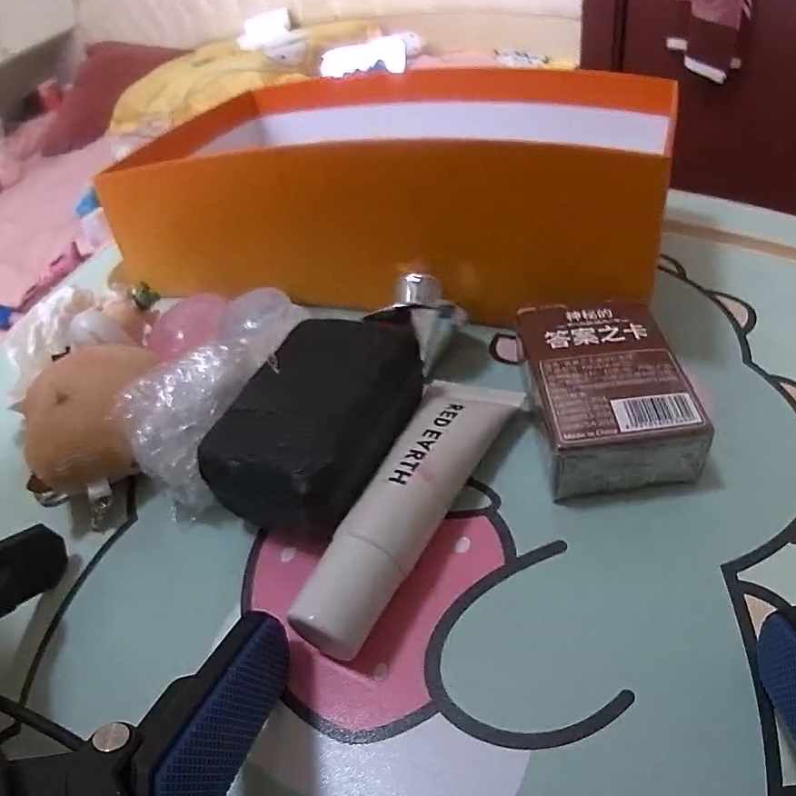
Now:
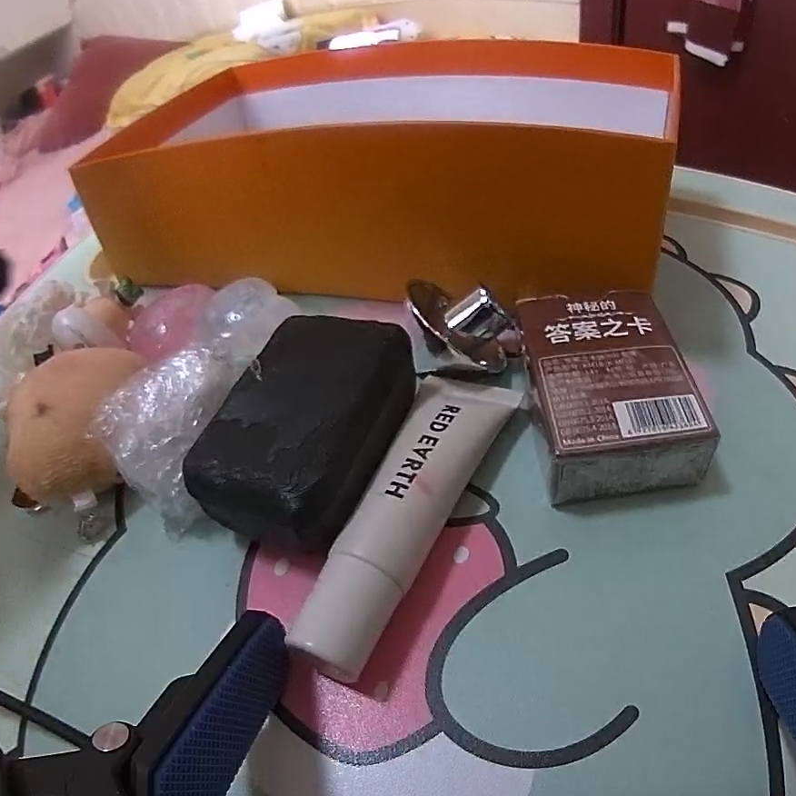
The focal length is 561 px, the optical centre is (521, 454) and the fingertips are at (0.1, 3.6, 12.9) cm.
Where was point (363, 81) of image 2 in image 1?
[377, 103]
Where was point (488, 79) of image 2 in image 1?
[495, 103]
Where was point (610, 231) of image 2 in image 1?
[608, 243]
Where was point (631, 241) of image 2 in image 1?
[628, 252]
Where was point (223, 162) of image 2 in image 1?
[241, 175]
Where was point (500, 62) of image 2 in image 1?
[506, 88]
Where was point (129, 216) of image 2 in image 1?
[149, 226]
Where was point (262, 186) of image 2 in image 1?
[278, 199]
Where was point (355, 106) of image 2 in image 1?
[369, 125]
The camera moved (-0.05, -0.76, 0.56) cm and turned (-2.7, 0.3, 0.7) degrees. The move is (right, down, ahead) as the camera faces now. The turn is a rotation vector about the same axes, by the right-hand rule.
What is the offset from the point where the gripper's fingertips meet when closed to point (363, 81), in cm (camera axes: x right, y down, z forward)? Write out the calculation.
In image 1: (377, 103)
Lens distortion: too large to triangulate
Depth by eye ≈ 23.3 cm
Right of the camera ≈ -8.1 cm
Down from the camera ≈ -19.2 cm
From the fingertips = (right, down, depth) - fingertips = (-8.1, -19.2, 23.3) - (0.1, 3.6, 12.9) = (-8.2, -22.8, 10.4) cm
Between the fingers? no
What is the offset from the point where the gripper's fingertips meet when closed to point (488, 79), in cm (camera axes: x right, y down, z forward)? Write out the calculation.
In image 1: (495, 103)
Lens distortion: too large to triangulate
Depth by eye ≈ 22.2 cm
Right of the camera ≈ -1.6 cm
Down from the camera ≈ -17.8 cm
From the fingertips = (right, down, depth) - fingertips = (-1.6, -17.8, 22.2) - (0.1, 3.6, 12.9) = (-1.7, -21.4, 9.3) cm
Between the fingers? no
